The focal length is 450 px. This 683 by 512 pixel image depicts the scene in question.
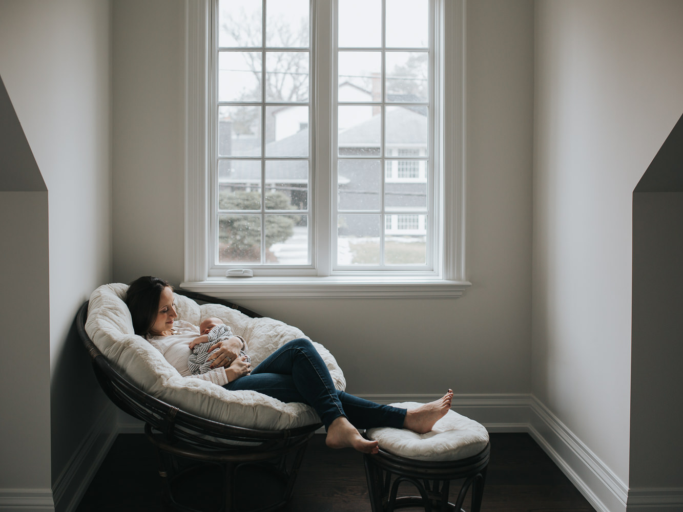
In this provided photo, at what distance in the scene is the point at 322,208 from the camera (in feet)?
8.76

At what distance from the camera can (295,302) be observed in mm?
2570

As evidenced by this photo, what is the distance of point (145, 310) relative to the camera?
2.09 meters

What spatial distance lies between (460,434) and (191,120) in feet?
6.81

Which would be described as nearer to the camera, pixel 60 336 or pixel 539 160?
pixel 60 336

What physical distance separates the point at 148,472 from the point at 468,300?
1.87 m

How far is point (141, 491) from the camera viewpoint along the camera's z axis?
6.59 ft

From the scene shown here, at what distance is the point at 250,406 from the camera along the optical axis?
1.66 metres

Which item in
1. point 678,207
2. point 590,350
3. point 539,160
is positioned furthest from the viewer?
point 539,160

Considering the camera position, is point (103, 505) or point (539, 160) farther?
point (539, 160)

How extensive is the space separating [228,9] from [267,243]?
4.52 ft

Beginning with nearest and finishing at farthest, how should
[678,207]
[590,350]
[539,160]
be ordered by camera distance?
[678,207]
[590,350]
[539,160]

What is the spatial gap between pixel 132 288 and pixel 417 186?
5.45 feet

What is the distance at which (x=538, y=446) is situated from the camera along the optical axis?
2441 millimetres

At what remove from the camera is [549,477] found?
83.9 inches

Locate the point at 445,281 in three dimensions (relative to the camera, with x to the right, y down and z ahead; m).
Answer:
(0.59, 0.14, 2.59)

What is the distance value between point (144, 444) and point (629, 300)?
7.91 feet

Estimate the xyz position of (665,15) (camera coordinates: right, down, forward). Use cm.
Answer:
(108, -80, 151)

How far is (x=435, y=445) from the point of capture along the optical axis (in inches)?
60.8

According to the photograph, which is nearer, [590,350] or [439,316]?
[590,350]

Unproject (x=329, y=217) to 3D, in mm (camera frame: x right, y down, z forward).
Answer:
(-69, -226, 2684)

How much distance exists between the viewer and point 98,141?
7.60 ft

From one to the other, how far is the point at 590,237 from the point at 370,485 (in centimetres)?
140
